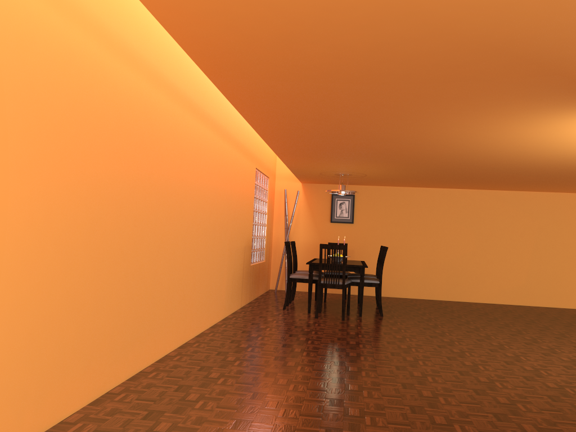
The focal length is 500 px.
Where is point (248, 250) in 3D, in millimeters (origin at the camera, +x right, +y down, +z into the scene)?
(-482, 427, 6150)

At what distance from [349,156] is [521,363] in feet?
8.09

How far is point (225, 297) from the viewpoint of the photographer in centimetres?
507

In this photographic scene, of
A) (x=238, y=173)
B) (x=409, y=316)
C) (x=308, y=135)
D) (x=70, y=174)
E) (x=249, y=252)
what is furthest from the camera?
(x=249, y=252)

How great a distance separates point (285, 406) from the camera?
8.35 ft

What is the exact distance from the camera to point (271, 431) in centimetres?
221

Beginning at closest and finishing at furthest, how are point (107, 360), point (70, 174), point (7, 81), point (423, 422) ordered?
1. point (7, 81)
2. point (70, 174)
3. point (423, 422)
4. point (107, 360)

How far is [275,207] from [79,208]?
18.9 feet

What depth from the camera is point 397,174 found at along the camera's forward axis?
6349 mm

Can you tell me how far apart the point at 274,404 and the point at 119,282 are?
105 centimetres

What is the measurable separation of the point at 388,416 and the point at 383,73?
1.72 m

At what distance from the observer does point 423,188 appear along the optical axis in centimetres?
772

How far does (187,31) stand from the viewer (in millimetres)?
2119

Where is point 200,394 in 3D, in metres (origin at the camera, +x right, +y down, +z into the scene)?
(-0.47, 0.95, 2.67)

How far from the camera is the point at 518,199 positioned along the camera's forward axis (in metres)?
7.54

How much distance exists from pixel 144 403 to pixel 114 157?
1259 millimetres

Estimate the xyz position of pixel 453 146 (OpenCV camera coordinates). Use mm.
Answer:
(1439, -603, 4333)

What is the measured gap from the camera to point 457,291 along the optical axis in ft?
24.9

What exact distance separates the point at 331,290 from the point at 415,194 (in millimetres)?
1990

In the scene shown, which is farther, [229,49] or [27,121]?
[229,49]

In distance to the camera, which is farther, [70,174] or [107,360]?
[107,360]

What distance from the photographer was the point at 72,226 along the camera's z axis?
223 centimetres

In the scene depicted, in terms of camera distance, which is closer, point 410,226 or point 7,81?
point 7,81
